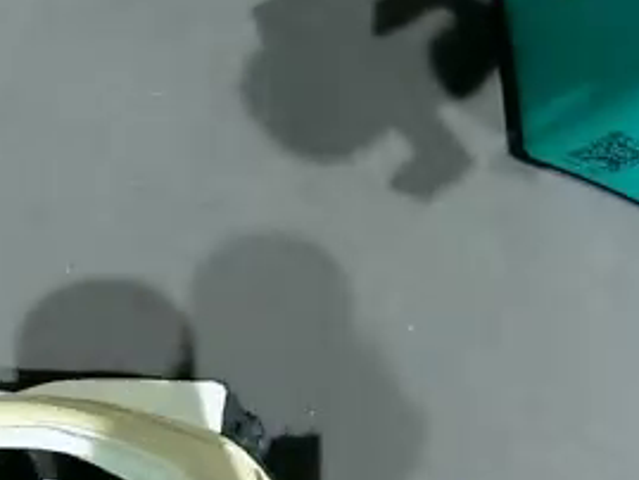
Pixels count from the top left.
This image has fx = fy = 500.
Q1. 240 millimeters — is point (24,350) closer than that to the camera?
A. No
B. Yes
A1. B.

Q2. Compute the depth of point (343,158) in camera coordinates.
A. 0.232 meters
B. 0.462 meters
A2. A.

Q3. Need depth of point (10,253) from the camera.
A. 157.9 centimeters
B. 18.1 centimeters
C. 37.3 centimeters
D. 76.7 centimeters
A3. B.

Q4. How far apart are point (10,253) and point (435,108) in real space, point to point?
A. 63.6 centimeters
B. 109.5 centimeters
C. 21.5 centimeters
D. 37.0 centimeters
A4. C.

